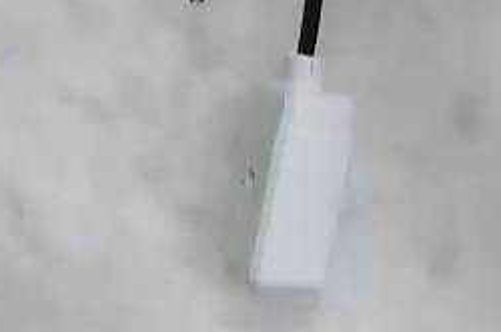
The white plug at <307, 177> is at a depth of 23.8 centimetres.
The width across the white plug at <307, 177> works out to 2.1 centimetres.
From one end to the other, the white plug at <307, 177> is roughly 5.4 centimetres.
